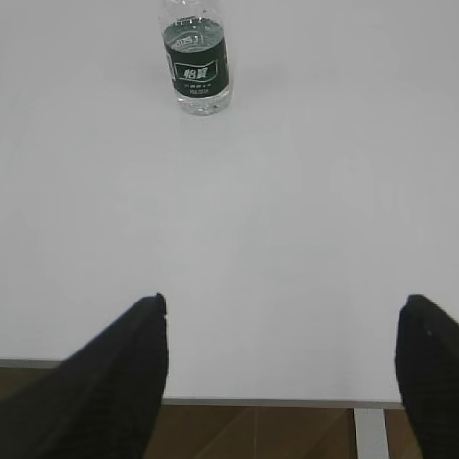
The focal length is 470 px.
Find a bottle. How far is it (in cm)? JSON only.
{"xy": [197, 62], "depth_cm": 46.3}
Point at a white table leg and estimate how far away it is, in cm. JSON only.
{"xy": [370, 435], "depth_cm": 103.2}
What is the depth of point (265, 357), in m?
0.349
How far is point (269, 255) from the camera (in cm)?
40.3
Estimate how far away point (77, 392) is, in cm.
7.5
